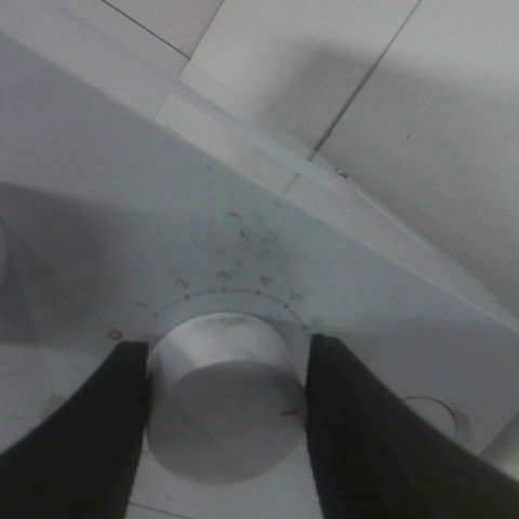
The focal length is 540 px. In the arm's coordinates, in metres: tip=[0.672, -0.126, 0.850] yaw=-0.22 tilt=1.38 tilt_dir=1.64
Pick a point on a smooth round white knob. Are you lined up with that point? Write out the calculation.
Smooth round white knob: at (223, 416)
Going straight down, the gripper lands at: (225, 378)
Error right in the image: about 0.000 m
Error up in the image: about -0.010 m
Image right, in the arm's axes = (cos(yaw), sin(yaw)) = (cos(-0.22), sin(-0.22)) = (0.976, -0.218)
Image up, in the arm's axes = (-sin(yaw), cos(yaw)) = (0.218, 0.976)
Move = error right * image right + error up * image up = 0.000 * (0.976, -0.218) + (-0.010) * (0.218, 0.976) = (-0.002, -0.010) m
Goal = tip + move = (0.672, -0.126) + (-0.002, -0.010) = (0.670, -0.136) m
Length of the move = sqrt((-0.002)^2 + (-0.010)^2) = 0.010 m
Lined up (within 0.02 m)? 0.010 < 0.02, so yes
